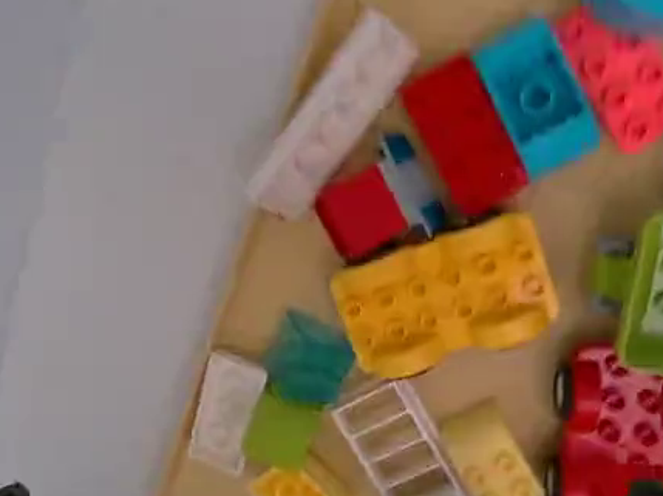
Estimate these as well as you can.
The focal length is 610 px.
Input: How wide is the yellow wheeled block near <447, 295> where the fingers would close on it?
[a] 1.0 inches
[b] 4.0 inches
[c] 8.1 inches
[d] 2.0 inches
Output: [d]
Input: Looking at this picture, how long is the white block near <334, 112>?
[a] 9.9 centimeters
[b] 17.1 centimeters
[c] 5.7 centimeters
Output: [a]
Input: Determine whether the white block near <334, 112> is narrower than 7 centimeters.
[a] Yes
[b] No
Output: [a]
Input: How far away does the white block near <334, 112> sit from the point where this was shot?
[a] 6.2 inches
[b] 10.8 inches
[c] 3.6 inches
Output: [b]
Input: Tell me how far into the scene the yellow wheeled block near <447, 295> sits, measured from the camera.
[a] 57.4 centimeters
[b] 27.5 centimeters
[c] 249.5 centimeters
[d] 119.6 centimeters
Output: [b]
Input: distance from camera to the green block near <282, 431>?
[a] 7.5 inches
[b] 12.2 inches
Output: [b]
